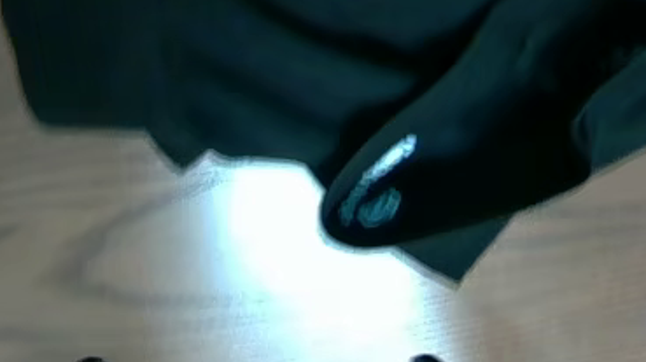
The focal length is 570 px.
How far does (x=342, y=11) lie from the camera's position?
223 millimetres

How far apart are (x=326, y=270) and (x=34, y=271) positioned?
145 millimetres

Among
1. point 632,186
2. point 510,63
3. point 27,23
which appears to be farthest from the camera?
point 632,186

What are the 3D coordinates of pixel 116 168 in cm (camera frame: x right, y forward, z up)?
(-9.2, 24.5, 0.5)

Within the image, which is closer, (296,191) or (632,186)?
(296,191)

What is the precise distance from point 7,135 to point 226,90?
0.319 feet

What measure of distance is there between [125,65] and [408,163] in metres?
0.122

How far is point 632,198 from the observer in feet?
0.972

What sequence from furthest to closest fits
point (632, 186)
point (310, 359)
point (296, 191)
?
point (310, 359) > point (632, 186) > point (296, 191)

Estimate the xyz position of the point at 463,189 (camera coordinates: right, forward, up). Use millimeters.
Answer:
(56, 241, -4)

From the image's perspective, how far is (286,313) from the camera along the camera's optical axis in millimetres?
299

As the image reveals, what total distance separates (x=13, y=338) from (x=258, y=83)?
0.190 metres

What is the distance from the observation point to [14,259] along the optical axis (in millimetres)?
258

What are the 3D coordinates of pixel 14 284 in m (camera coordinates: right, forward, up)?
(-0.152, 0.265, -0.051)

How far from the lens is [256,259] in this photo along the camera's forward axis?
0.917ft

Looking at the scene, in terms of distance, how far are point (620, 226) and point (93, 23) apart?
0.879 ft

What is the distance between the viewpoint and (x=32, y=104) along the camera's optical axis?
0.219 m

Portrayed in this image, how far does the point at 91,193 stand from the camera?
0.249 metres

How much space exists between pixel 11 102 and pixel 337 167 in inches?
5.48

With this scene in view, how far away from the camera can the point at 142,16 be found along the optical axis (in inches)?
8.25

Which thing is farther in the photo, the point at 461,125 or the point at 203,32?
the point at 461,125

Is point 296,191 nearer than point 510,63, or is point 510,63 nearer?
point 510,63

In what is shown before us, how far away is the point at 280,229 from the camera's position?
10.79 inches
